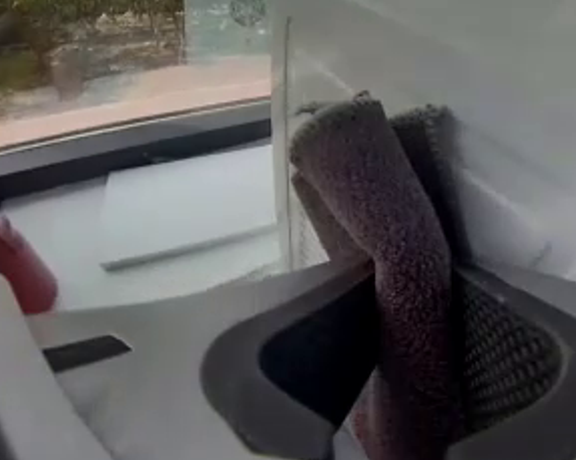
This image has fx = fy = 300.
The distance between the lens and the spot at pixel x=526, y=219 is 0.072 m.
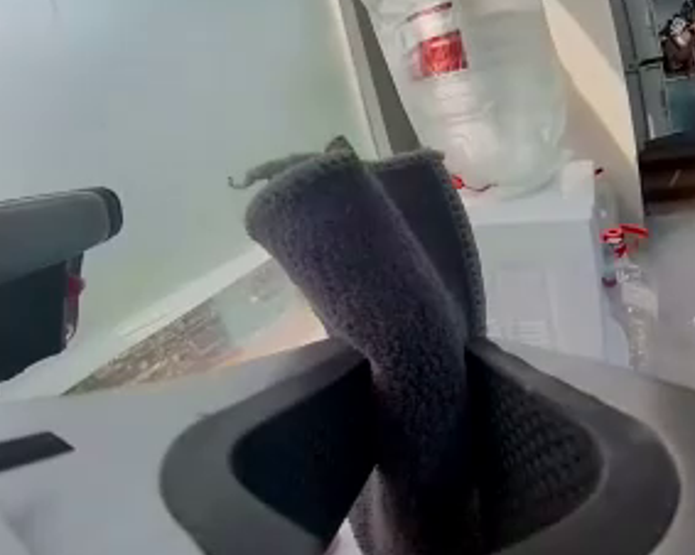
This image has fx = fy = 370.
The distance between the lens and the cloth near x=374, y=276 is 0.089 m.
